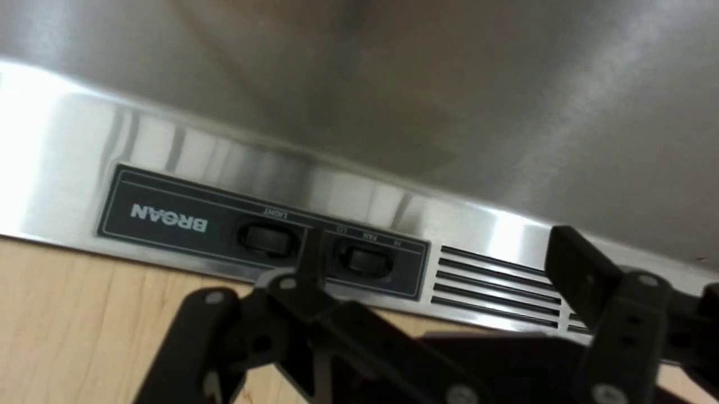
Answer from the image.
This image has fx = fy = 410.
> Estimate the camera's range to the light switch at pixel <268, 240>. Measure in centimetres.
18.2
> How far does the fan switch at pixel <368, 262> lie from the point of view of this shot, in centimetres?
19.4
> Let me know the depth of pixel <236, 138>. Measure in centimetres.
18.1
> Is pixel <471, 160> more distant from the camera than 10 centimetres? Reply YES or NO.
YES
